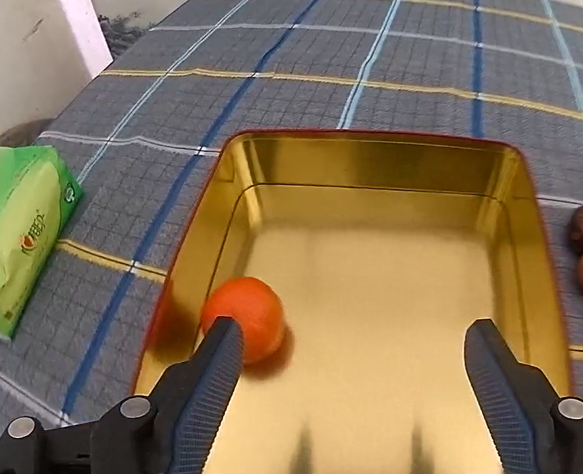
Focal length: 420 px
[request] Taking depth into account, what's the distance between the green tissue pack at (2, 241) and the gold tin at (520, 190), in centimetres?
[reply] 32.0
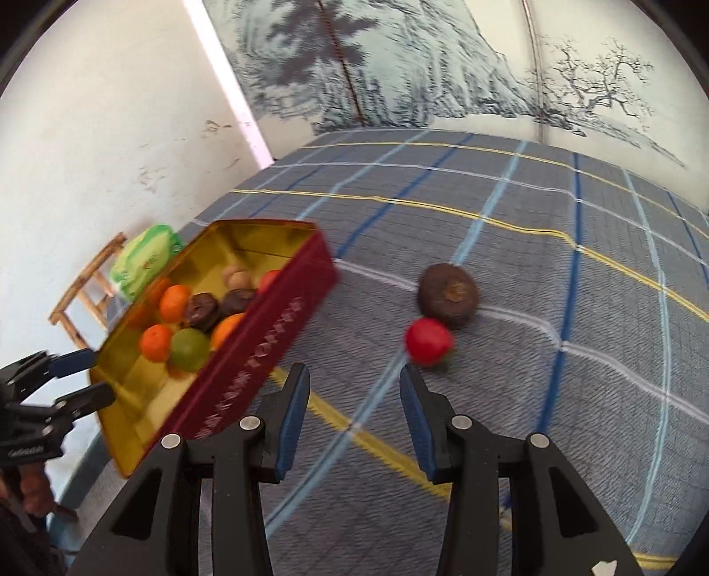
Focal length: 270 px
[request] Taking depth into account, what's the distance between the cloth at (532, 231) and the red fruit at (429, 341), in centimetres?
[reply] 16.5
